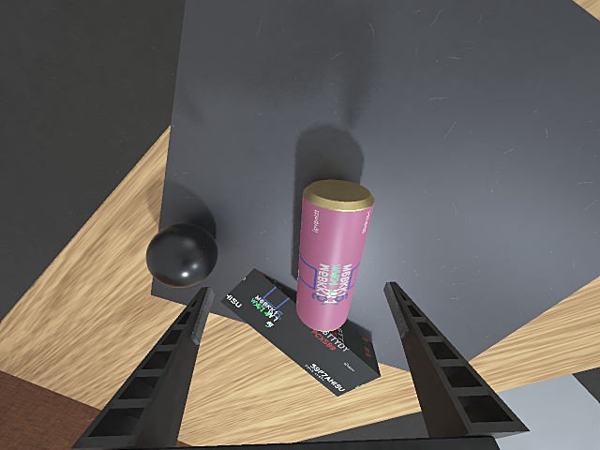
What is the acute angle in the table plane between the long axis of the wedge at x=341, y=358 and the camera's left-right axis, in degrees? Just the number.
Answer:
41
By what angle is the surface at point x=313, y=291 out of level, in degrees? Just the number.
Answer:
29
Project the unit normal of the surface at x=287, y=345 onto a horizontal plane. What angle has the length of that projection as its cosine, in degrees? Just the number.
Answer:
78
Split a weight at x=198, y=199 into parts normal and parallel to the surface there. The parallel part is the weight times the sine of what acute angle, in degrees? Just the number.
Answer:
0
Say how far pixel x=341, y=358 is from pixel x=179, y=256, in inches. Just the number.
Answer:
8.6
